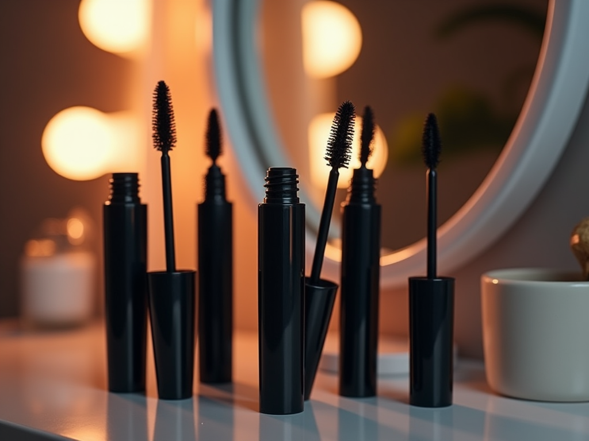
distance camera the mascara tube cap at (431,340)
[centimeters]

49.6 centimeters

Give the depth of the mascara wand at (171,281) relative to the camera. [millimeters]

512 millimeters

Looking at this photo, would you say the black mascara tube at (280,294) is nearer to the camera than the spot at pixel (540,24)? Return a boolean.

true

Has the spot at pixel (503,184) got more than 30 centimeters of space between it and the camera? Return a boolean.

true

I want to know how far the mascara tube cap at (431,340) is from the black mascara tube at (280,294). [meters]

0.068 meters

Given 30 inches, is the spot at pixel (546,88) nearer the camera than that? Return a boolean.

true

